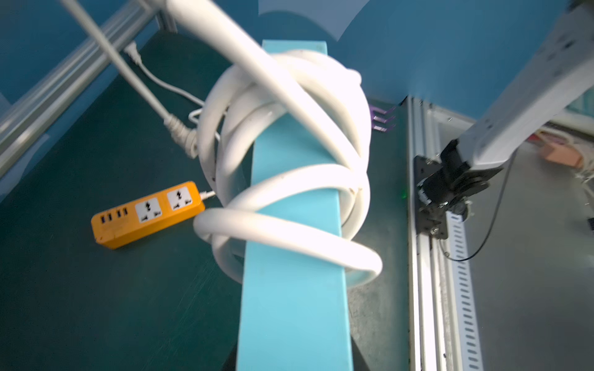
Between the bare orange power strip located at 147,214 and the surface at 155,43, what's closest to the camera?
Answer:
I'd say the bare orange power strip located at 147,214.
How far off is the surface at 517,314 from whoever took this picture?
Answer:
It's 0.408 m away.
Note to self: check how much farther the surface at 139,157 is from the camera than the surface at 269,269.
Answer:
by 0.329 m
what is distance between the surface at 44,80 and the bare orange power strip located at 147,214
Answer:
I get 0.253 m.
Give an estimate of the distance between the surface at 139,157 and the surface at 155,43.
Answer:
roughly 0.307 m
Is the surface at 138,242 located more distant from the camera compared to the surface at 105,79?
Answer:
no
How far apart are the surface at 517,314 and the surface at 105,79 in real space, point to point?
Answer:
0.945 m
